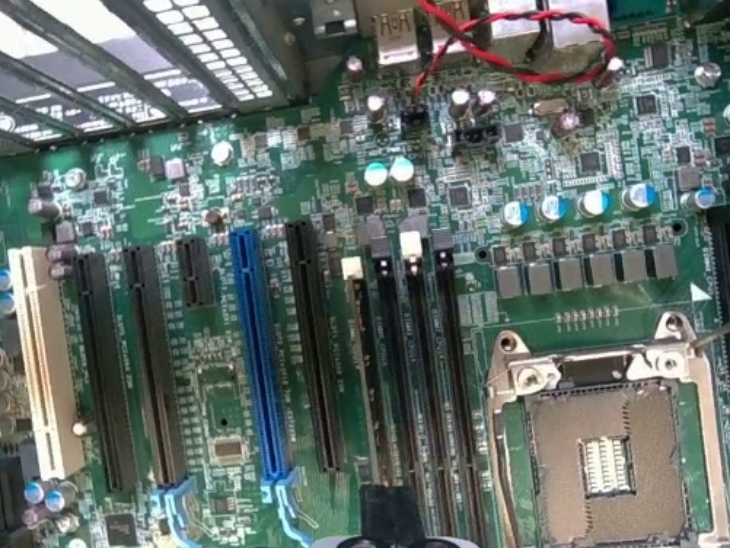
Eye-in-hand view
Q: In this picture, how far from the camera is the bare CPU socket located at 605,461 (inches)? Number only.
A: 8.0
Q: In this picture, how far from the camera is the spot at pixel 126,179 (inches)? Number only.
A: 8.5
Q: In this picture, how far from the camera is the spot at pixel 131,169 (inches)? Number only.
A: 8.5
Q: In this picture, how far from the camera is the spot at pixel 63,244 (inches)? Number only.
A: 8.4
